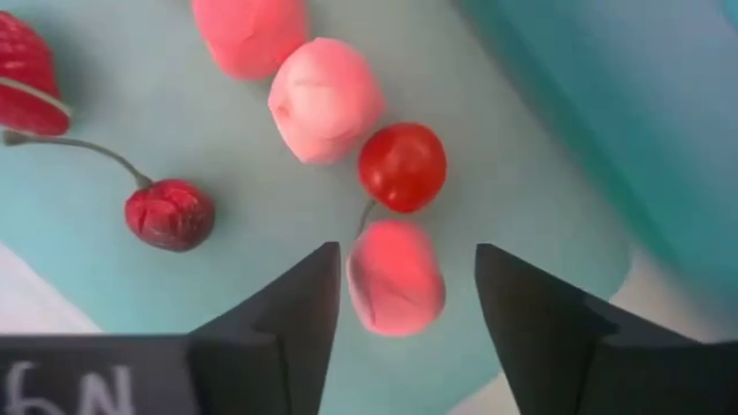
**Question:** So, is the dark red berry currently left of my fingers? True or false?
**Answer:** true

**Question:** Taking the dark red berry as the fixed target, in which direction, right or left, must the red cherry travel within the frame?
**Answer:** left

